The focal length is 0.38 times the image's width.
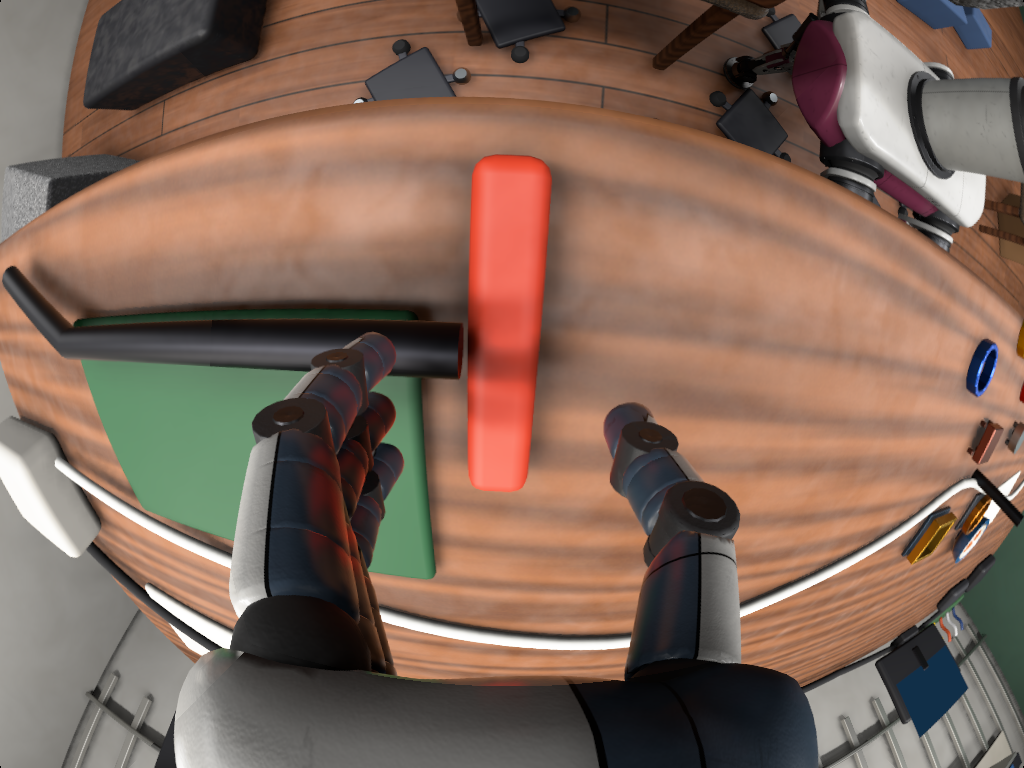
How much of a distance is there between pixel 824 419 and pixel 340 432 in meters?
0.321

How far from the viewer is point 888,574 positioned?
1.258 ft

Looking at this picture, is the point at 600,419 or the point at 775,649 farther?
the point at 775,649

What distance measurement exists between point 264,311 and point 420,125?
13.2 centimetres

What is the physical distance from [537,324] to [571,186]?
0.072 m

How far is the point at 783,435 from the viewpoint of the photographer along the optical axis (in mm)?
237

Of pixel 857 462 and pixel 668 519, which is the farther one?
pixel 857 462

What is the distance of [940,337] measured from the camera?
196mm

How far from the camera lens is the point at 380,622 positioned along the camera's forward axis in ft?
0.270

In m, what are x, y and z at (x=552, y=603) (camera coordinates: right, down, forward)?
(0.038, 0.205, 0.318)

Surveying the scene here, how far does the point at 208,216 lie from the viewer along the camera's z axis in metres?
0.167

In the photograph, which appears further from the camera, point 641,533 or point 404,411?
point 641,533

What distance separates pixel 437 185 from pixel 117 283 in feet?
0.891

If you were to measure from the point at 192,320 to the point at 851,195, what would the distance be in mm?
415

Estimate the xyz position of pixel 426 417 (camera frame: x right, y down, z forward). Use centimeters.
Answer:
(-5.1, 2.0, 22.7)

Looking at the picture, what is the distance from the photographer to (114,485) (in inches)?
10.96

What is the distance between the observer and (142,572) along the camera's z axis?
0.371 m

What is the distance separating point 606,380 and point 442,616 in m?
0.288

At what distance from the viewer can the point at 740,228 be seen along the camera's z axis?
0.175 m

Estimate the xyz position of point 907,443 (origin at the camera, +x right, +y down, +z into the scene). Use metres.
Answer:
(0.418, 0.063, 0.249)

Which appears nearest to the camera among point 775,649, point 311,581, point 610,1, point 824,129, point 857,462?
point 311,581

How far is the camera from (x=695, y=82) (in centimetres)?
70.3

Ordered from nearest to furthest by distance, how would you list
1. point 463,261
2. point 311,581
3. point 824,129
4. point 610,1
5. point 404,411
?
point 311,581 < point 463,261 < point 404,411 < point 824,129 < point 610,1
